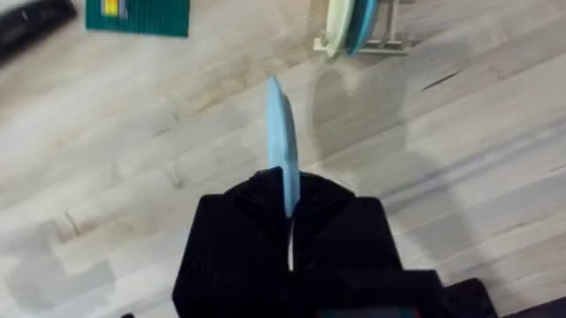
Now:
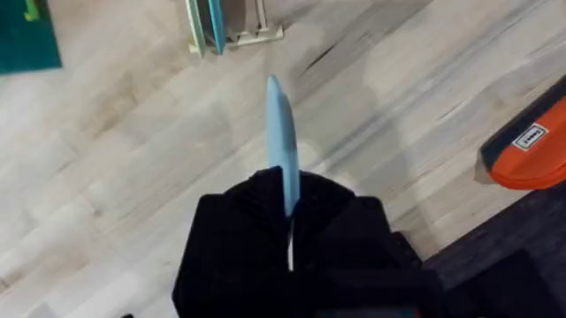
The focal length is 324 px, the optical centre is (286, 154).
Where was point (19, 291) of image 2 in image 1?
[86, 239]
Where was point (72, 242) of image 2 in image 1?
[148, 205]
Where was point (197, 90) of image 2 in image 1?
[308, 87]
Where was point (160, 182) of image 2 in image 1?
[247, 168]
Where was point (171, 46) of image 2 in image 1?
[294, 40]
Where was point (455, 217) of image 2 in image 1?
[542, 278]
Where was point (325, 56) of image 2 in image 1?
[444, 81]
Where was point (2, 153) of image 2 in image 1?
[109, 106]
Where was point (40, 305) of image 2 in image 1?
[101, 258]
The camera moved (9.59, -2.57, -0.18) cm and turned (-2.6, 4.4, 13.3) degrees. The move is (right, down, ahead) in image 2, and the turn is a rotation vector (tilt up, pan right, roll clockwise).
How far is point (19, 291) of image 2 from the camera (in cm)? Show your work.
Match in image 1: (86, 239)
Lens distortion: small
Without the rotation = (86, 239) rotated by (2.6, -4.4, -13.3) degrees = (78, 275)
Disparity in x = 78 − 19 = 59 px
Pixels from centre = 78 − 286 = -208 px
Depth = (focal length × move right − pixels from centre × move ahead) / disparity = (324 × 9.59 − (-208) × (-0.18)) / 59 = (3107.16 − 37.44) / 59 = 3069.72 / 59 = 52.0 cm
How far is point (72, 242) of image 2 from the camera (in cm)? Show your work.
Match in image 1: (148, 205)
Lens distortion: small
Without the rotation = (148, 205) rotated by (2.6, -4.4, -13.3) degrees = (133, 226)
Disparity in x = 133 − 72 = 61 px
Pixels from centre = 133 − 286 = -153 px
Depth = (focal length × move right − pixels from centre × move ahead) / disparity = (324 × 9.59 − (-153) × (-0.18)) / 61 = (3107.16 − 27.54) / 61 = 3079.62 / 61 = 50.5 cm
